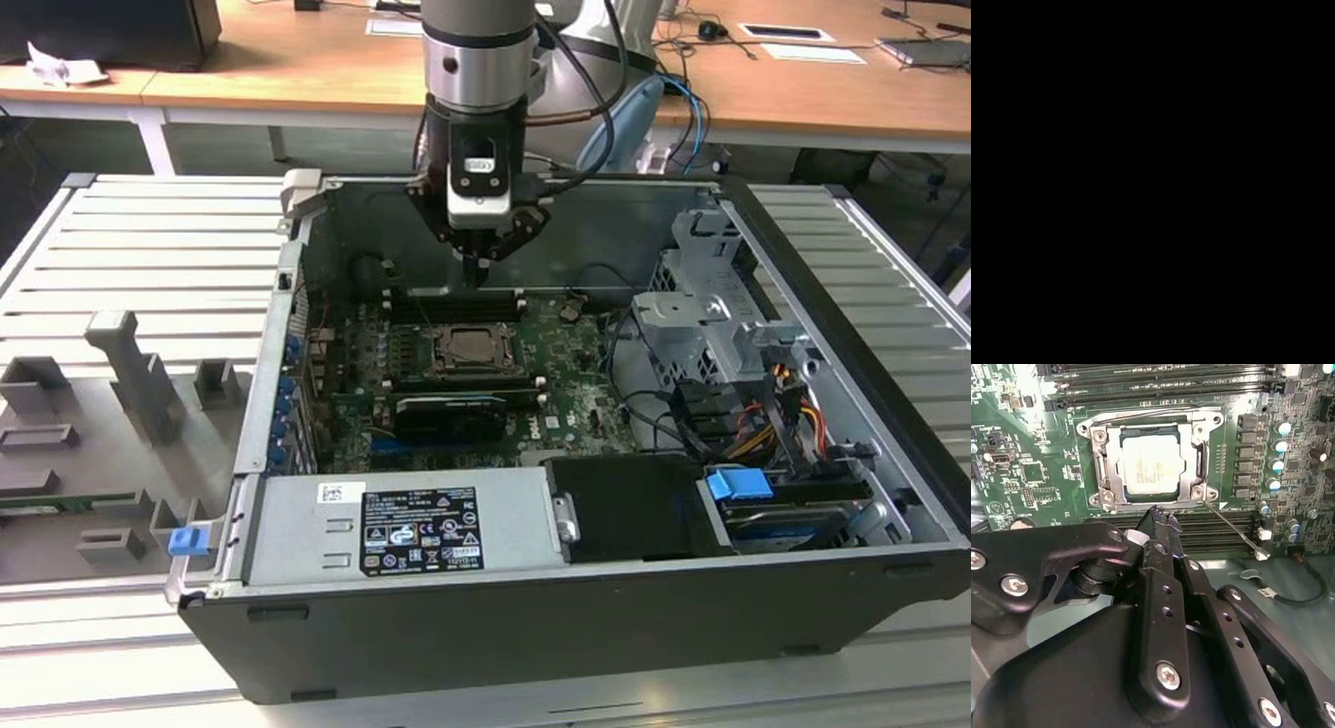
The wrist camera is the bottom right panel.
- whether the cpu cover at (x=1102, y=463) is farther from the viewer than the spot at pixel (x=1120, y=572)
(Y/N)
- Y
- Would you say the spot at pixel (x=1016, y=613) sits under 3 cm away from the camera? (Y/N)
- N
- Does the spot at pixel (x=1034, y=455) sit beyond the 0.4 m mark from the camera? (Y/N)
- N
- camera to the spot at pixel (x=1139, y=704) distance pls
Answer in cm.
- Somewhere near 6 cm.
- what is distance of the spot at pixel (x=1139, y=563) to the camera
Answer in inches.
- 4 in, roughly.
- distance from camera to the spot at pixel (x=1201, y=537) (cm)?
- Around 26 cm.
